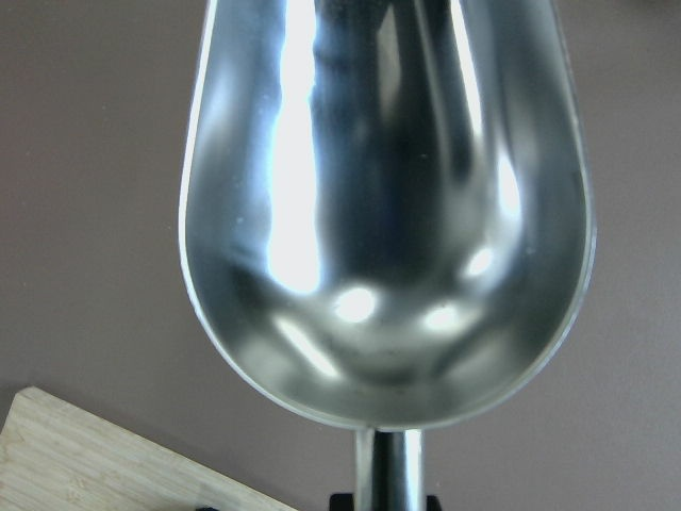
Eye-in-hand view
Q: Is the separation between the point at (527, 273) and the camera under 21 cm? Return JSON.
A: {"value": true}
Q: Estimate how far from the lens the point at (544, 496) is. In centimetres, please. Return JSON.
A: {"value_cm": 35.1}
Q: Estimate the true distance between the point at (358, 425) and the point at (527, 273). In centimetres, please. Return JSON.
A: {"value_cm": 7.5}
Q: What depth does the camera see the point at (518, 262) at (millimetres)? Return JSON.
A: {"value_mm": 163}
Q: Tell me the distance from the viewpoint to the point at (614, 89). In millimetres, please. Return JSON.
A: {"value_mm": 335}
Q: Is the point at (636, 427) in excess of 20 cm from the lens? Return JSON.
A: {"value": true}
